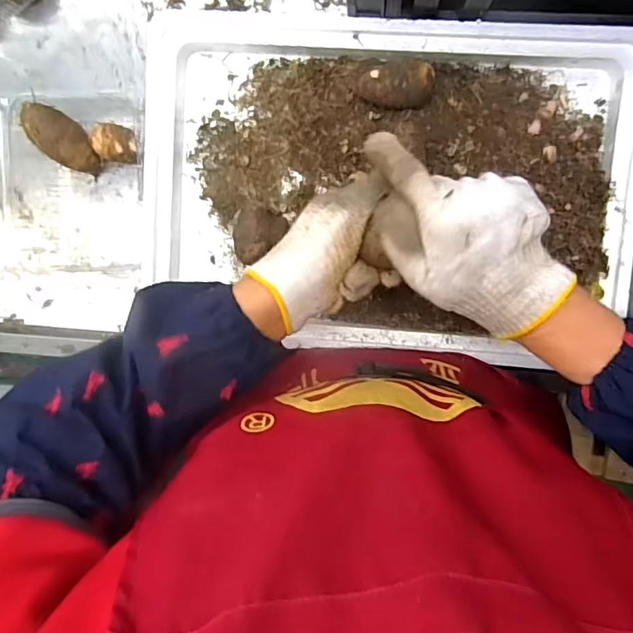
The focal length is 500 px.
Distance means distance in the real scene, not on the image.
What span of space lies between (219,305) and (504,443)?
192mm

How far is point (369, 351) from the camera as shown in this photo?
0.426m

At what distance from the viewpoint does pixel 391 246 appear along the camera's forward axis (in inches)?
12.20

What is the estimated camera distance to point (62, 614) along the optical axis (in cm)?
21.7

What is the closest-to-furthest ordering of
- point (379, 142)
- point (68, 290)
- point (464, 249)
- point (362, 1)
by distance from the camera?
point (464, 249)
point (379, 142)
point (362, 1)
point (68, 290)

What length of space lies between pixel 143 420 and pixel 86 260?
0.282 meters

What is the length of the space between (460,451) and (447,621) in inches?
4.07

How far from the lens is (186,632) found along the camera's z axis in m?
0.195

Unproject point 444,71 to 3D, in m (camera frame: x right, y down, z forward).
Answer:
(0.117, -0.223, 0.444)

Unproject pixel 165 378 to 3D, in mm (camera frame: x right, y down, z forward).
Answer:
(-91, 36, 309)

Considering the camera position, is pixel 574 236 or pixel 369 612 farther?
pixel 574 236

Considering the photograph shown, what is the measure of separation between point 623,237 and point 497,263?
0.656ft

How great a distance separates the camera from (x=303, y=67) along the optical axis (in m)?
0.456

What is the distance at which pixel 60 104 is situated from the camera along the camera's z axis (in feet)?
1.574

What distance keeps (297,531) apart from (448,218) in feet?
0.613

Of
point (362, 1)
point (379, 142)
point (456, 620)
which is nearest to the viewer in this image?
point (456, 620)

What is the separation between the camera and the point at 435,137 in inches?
17.84

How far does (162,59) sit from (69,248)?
0.708 ft

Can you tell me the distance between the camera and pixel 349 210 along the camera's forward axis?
0.331 m

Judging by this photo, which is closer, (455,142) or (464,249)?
(464,249)

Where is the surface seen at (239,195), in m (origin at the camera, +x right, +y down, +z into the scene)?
(-0.073, -0.117, 0.481)

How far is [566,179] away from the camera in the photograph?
0.442 metres
